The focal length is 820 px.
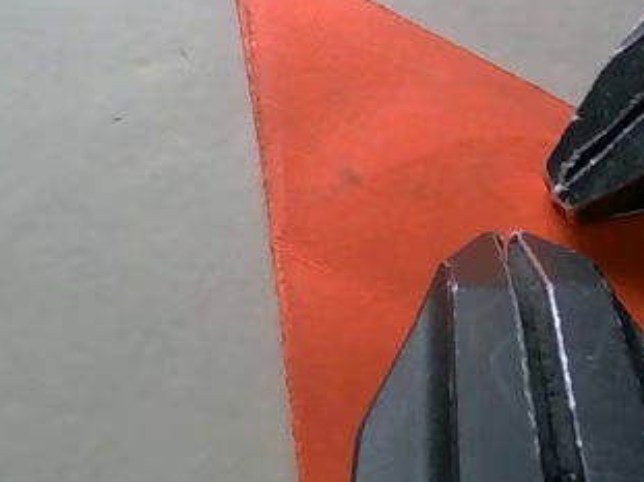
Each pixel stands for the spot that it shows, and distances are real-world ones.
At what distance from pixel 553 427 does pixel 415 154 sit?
0.058m

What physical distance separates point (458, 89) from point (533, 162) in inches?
0.67

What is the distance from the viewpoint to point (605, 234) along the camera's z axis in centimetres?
10.5

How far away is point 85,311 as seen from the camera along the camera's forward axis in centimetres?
10.7

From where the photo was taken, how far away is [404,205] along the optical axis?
10.9cm

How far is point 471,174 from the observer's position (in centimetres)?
11.1

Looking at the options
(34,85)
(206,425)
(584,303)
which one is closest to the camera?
(584,303)

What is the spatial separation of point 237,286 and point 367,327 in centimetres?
1.8

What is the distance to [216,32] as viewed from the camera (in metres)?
0.132

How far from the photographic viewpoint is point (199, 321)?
10.4 centimetres

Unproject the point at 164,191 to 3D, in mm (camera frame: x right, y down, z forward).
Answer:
(-21, -7, 115)

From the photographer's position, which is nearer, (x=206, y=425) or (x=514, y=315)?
(x=514, y=315)

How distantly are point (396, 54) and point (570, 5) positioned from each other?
3.2 cm

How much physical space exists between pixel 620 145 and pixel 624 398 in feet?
0.136

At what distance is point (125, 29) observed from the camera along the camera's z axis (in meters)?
0.133

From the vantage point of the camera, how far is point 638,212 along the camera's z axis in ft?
0.344

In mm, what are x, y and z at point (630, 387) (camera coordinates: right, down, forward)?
(25, 12, 64)

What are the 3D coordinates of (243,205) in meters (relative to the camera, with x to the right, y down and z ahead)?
(-0.010, -0.005, 0.113)

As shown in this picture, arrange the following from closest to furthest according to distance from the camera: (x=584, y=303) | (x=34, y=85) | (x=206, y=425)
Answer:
(x=584, y=303) < (x=206, y=425) < (x=34, y=85)

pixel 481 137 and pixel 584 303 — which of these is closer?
pixel 584 303

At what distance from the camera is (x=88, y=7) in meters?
0.137

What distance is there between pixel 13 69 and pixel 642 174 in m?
0.094

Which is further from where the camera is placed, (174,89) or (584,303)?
(174,89)
